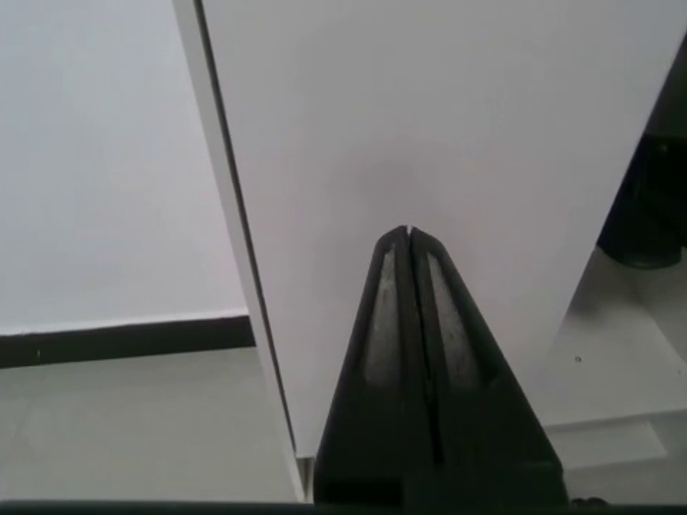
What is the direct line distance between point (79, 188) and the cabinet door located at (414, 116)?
20.6 inches
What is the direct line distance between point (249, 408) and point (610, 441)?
22.1 inches
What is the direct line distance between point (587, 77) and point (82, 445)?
31.9 inches
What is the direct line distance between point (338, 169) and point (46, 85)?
17.3 inches
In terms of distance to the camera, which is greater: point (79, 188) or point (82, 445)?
Point (82, 445)
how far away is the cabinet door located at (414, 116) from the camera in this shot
10.6 inches
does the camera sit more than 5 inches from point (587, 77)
Yes
